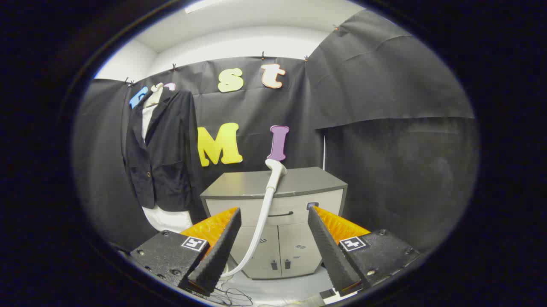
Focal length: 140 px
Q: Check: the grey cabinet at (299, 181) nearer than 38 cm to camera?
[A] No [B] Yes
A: [A]
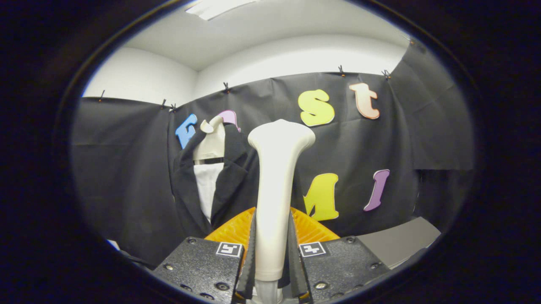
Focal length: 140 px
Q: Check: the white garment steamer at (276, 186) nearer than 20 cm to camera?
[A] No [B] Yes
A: [B]
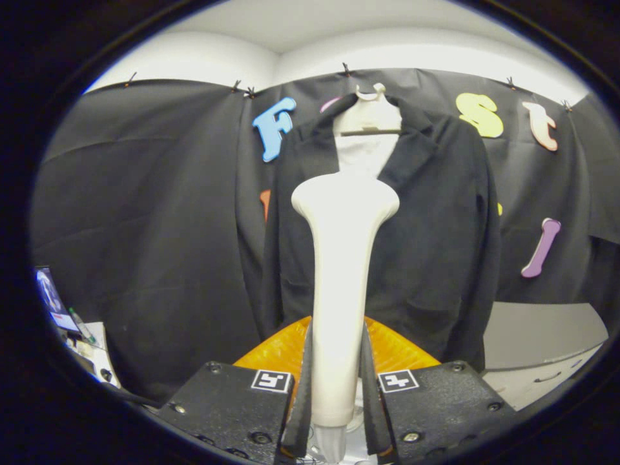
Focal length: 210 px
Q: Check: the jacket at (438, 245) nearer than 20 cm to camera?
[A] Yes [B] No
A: [B]
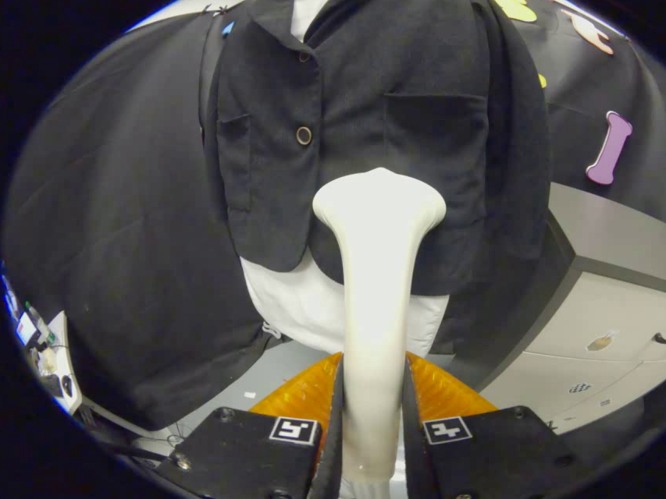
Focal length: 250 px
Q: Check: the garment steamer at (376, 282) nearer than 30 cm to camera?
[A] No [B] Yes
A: [B]
